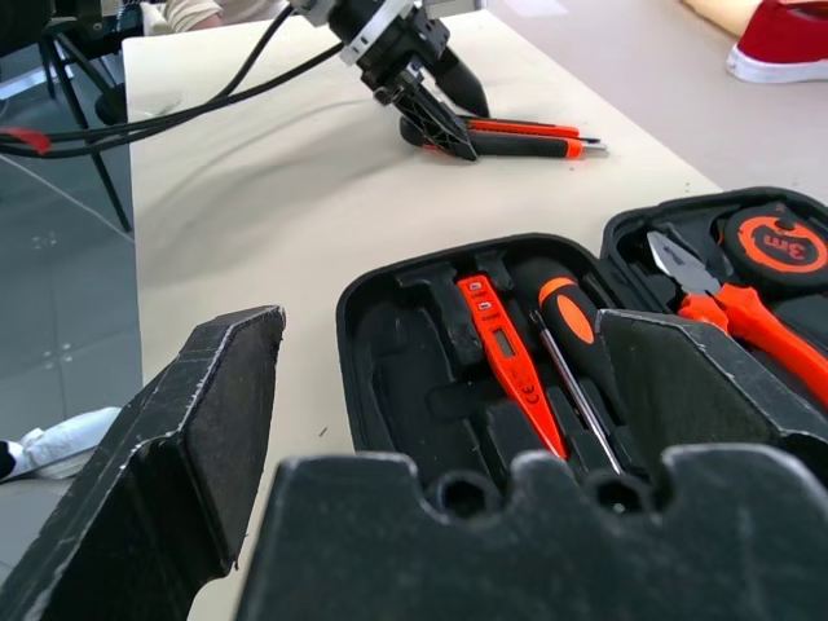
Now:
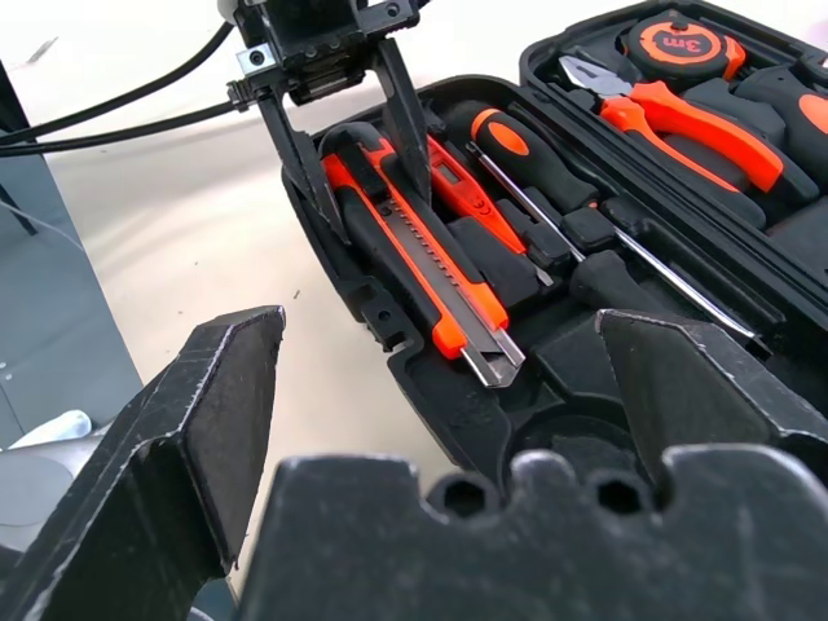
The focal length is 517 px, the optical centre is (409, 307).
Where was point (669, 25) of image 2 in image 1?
[774, 220]
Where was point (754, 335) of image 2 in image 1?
out of view
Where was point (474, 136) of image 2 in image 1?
[540, 305]
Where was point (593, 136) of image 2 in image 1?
hidden
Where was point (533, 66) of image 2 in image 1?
[618, 236]
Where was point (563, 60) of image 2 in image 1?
[651, 236]
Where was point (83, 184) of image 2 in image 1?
[158, 258]
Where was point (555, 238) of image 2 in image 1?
[601, 453]
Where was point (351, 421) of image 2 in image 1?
hidden
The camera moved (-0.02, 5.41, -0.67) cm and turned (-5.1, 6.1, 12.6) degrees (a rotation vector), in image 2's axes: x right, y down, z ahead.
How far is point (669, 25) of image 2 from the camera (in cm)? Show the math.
In image 1: (774, 220)
Lens distortion: small
With the camera's turn undone = (774, 220) rotated by (5.1, -6.1, -12.6) degrees = (674, 110)
Shift in y = 110 − 25 = 85 px
Pixels from centre = 110 − 307 = -197 px
Depth = (focal length × move down − pixels from centre × move ahead) ÷ shift = (517 × 5.41 − (-197) × (-0.67)) ÷ 85 = (2796.97 − 131.99) ÷ 85 = 2664.98 ÷ 85 = 31.4 cm
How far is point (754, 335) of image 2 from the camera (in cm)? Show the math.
In image 1: out of view, so can't triangulate
Depth by eye ≈ 19.5 cm
